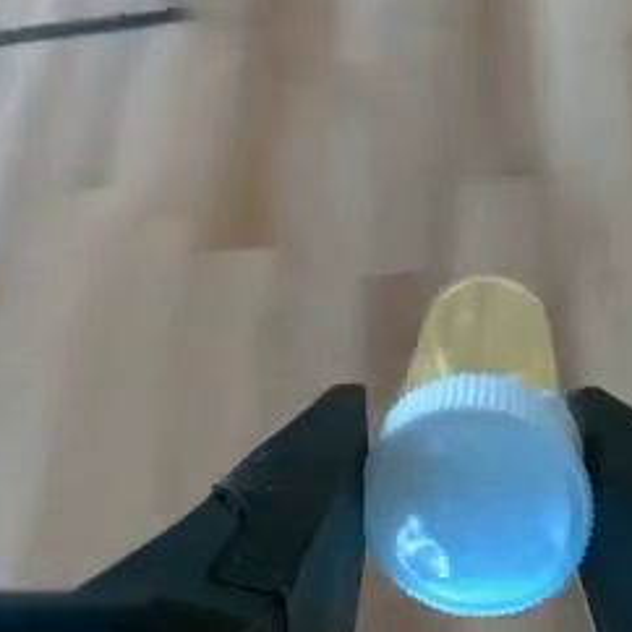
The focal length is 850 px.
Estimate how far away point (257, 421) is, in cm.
34.3
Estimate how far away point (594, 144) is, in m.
0.396
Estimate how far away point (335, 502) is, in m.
0.074
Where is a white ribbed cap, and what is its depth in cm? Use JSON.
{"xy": [481, 505], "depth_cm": 8.9}
